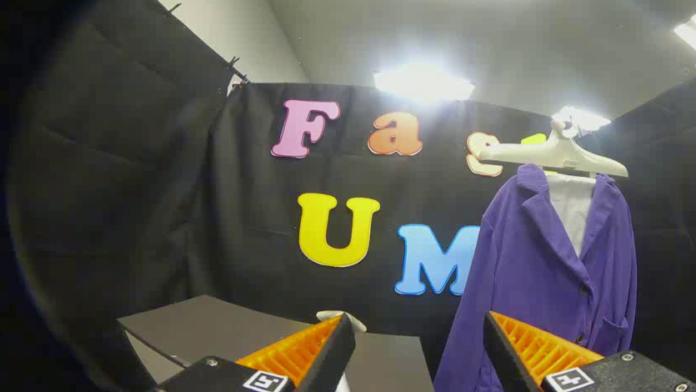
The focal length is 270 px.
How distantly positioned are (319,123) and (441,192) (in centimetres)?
61.1

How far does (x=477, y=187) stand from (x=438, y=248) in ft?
1.085

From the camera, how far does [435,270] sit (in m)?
0.948

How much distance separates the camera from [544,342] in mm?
81

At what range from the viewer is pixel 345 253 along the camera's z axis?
0.987m

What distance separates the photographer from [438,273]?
94.3cm

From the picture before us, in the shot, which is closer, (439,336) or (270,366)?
(270,366)

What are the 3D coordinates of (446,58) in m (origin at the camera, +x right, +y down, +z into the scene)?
(0.896, -1.612, 2.308)

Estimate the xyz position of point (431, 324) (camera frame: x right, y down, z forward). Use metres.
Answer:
(0.287, 0.561, 0.889)

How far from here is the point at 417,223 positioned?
1008mm

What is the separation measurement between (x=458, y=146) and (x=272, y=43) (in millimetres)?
1747

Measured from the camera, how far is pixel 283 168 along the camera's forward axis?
1.087 m

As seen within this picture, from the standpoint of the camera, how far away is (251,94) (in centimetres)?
119.2

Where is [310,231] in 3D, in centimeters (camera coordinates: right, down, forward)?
(-14.4, 14.9, 101.2)

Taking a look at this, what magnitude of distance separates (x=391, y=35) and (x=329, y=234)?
2.159 m

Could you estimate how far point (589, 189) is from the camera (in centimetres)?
39.6

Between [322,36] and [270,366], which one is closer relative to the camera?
[270,366]

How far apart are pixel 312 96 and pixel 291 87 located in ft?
0.448

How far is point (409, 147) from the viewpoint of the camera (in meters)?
1.105

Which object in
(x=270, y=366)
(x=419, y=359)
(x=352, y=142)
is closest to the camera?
(x=270, y=366)

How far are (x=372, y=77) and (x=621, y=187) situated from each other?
2770 millimetres

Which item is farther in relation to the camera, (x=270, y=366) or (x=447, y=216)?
(x=447, y=216)

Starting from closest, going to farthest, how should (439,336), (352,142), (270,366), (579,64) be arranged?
(270,366) < (439,336) < (352,142) < (579,64)
